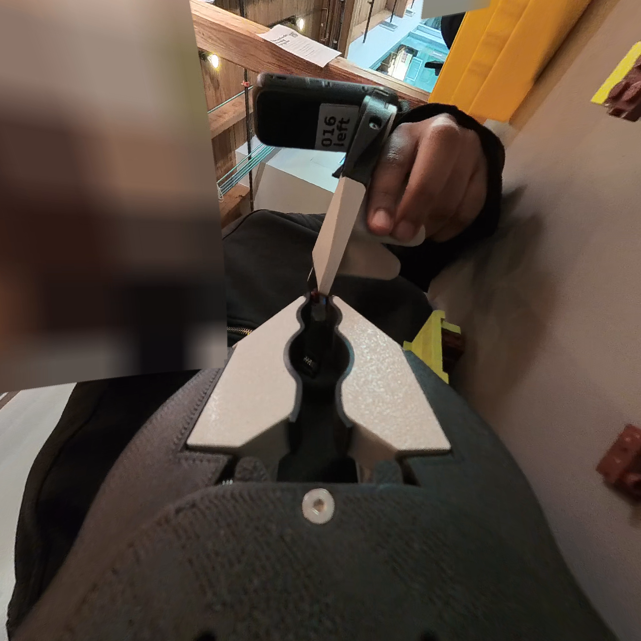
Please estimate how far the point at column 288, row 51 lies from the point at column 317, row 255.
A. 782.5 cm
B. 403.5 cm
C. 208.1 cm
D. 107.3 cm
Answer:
C
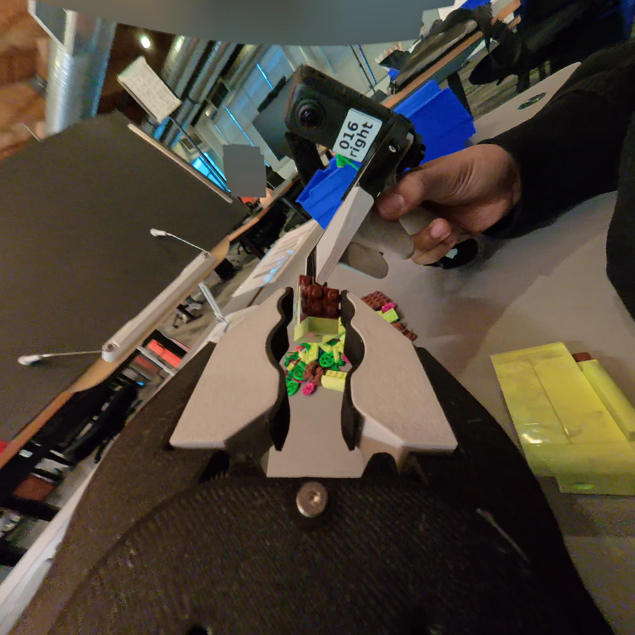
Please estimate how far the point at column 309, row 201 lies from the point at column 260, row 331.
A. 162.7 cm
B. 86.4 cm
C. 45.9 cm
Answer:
C
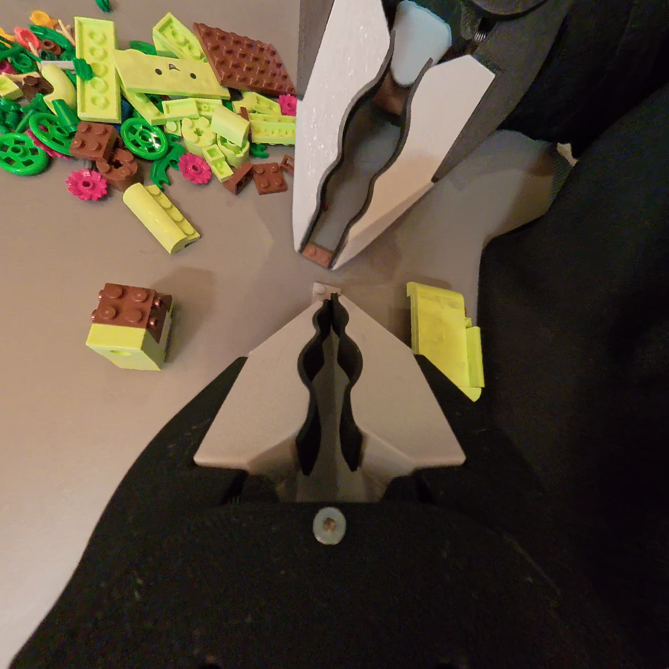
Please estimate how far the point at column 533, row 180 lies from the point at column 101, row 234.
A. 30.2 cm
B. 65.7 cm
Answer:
A
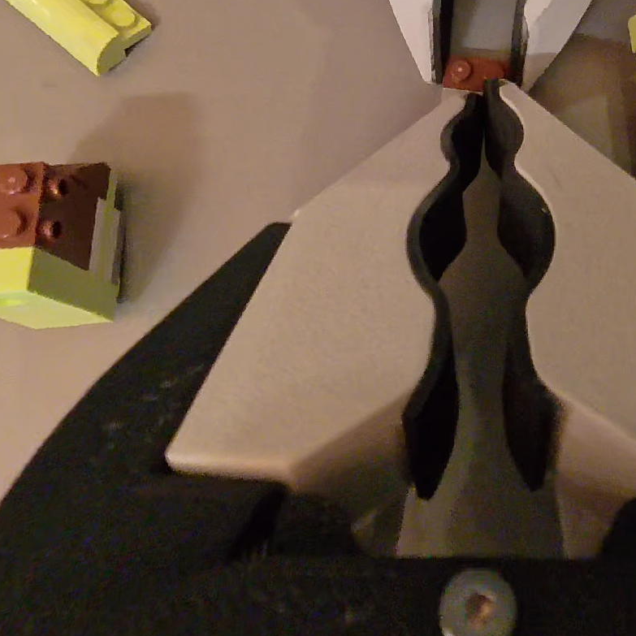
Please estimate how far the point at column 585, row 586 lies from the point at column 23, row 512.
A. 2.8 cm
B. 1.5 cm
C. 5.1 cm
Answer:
C
